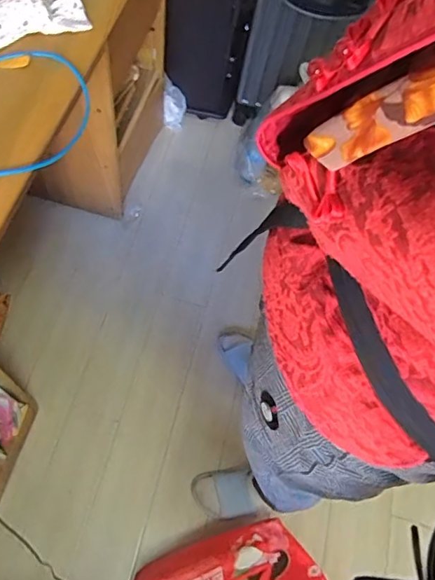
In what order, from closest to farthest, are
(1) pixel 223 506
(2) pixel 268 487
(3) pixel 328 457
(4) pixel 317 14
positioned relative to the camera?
(3) pixel 328 457, (2) pixel 268 487, (1) pixel 223 506, (4) pixel 317 14

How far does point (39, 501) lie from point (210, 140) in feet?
3.86

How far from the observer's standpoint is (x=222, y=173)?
1590 millimetres

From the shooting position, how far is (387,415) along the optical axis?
14.79 inches

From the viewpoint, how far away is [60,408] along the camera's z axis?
1.22m

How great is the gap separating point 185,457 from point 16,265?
0.70m

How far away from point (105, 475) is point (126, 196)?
79.8 cm

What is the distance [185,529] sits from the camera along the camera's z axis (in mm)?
1179

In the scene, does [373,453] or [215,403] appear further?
[215,403]

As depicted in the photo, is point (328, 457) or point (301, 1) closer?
point (328, 457)

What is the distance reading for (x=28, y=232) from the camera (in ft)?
4.46

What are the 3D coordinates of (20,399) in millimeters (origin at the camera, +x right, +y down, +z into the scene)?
(-449, 247, 1061)

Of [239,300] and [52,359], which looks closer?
[52,359]

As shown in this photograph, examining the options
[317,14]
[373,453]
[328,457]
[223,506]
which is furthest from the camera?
[317,14]

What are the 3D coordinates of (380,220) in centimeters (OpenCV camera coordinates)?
(6.8, -3.1, 22.6)

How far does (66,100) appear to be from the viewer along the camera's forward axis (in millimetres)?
676

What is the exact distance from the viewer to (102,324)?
4.377 feet

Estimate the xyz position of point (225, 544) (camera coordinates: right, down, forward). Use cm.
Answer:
(0.4, 49.7, 101.8)

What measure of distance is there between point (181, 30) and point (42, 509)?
4.228 feet

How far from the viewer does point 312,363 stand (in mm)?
387

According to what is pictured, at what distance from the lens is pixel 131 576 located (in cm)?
110.9

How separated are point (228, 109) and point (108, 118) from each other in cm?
63.2

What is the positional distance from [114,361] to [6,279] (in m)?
0.39
